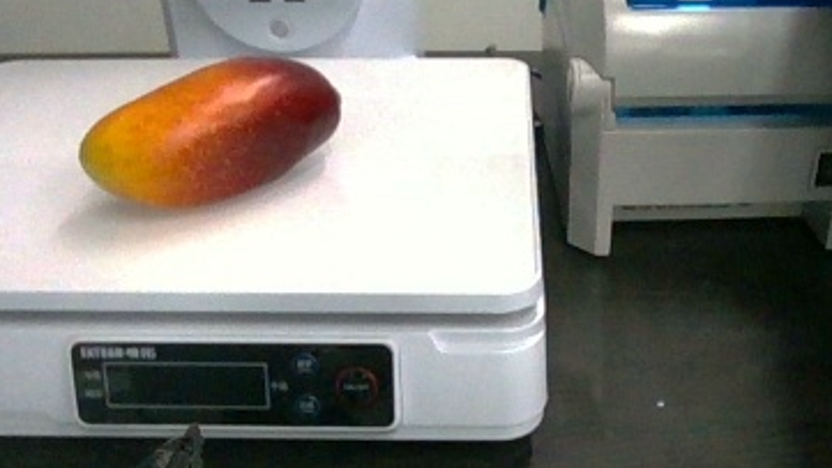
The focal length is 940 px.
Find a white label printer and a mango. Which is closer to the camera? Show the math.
White label printer: pixel (711, 42), depth ≈ 49.7 cm
Mango: pixel (215, 134), depth ≈ 40.4 cm
Comparison: 40.4 < 49.7
Answer: mango
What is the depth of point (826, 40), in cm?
50.0
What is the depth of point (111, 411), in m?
0.380
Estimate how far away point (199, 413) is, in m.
0.380
